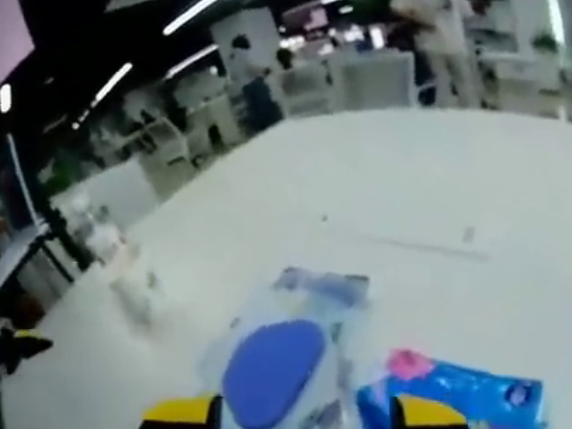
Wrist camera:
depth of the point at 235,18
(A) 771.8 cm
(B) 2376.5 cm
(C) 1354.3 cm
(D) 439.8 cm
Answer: D
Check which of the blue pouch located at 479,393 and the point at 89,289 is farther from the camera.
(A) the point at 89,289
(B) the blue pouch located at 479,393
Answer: A
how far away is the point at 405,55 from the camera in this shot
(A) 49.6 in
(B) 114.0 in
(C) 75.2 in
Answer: A
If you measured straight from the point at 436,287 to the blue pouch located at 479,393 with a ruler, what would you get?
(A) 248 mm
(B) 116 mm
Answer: B
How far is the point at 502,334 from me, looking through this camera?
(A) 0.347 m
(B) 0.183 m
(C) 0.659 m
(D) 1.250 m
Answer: B
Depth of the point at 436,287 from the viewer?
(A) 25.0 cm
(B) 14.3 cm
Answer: A
